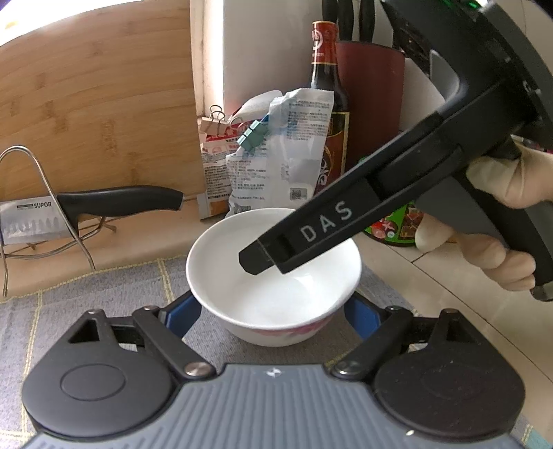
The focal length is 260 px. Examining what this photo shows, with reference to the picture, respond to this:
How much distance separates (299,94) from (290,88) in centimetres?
11.8

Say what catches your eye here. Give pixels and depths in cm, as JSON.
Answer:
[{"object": "white bowl", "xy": [221, 269], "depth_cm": 17.4}, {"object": "grey mat", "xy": [69, 304], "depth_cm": 17.9}]

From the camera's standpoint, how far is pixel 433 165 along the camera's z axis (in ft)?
0.216

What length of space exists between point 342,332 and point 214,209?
212 mm

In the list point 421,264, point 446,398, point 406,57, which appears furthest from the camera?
point 406,57

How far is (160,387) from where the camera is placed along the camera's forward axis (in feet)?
0.160

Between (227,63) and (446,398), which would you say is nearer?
(446,398)

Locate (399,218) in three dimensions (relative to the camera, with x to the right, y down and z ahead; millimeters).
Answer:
(133, -14, 253)

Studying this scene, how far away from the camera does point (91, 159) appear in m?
0.202

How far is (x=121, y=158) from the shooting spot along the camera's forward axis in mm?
218

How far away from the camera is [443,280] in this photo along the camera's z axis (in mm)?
219

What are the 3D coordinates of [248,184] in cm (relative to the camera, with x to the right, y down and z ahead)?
(-2.8, -5.2, 28.1)

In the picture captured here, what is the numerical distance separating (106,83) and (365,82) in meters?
0.311

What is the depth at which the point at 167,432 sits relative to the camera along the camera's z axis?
0.035m

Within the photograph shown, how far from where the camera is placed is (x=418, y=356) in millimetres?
59

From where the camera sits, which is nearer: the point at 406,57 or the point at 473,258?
the point at 473,258

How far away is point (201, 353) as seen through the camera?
0.520 feet

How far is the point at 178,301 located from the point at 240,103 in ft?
0.992
